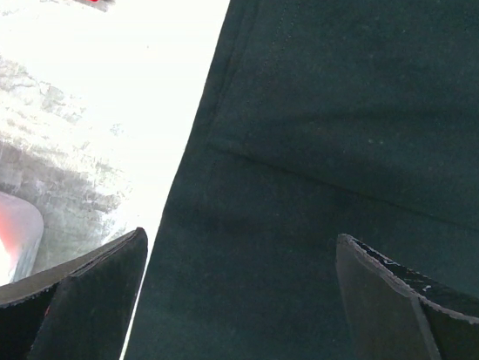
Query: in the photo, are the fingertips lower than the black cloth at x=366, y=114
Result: Yes
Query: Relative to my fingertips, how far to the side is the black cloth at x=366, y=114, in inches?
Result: Right by 3.0 in
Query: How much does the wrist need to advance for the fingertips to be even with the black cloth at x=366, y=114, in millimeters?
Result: About 101 mm
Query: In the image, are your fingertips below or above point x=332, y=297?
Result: Above
